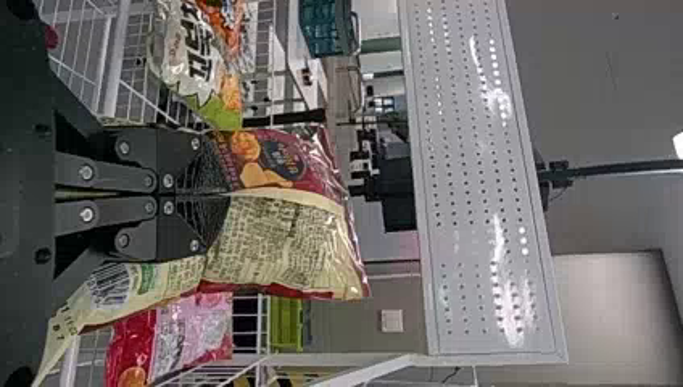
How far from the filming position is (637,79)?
80.98 inches

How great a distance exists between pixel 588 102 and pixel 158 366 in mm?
2999

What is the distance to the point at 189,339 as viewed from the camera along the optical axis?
0.387 m

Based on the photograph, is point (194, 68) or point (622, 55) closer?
point (194, 68)

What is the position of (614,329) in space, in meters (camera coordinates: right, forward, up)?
(1.470, 1.903, -0.756)

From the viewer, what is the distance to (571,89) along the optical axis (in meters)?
2.610

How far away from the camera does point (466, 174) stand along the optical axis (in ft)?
1.837

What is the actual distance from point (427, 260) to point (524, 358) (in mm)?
178

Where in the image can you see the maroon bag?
[274,210]

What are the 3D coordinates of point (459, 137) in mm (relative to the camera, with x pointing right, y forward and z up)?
(187, 578, 89)

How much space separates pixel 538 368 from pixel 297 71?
207.3 cm

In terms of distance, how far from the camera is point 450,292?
0.508 m

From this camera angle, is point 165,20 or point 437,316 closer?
point 165,20

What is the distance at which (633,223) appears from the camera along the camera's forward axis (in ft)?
7.089

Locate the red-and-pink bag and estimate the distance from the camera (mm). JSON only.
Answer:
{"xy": [173, 339], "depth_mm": 360}

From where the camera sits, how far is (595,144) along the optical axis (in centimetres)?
243.8

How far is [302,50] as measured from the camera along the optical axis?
1906mm

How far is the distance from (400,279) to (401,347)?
38.5 cm
